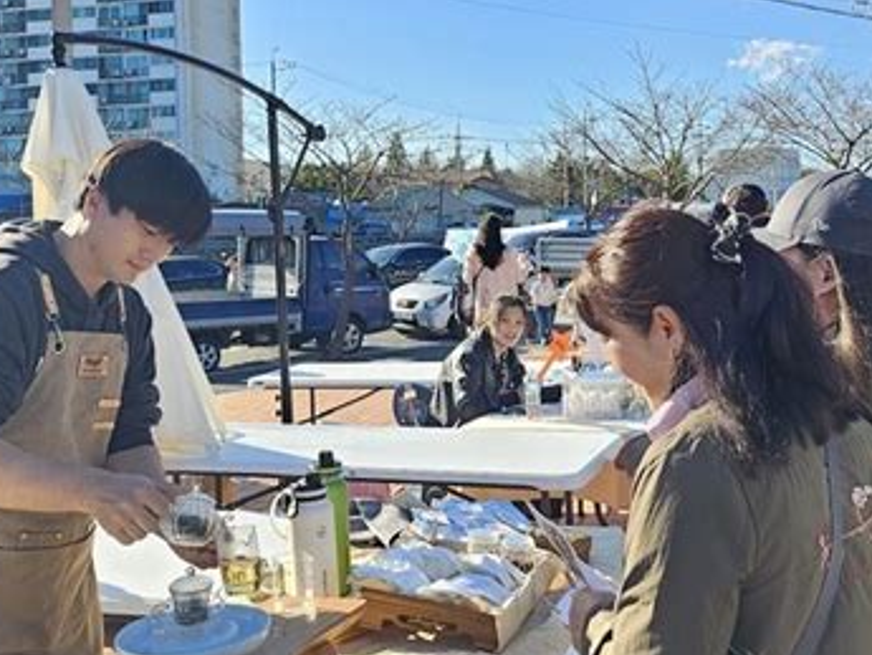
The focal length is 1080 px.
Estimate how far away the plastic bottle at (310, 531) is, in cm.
232.0
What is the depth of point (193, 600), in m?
1.817
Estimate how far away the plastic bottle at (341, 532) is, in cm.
238.7
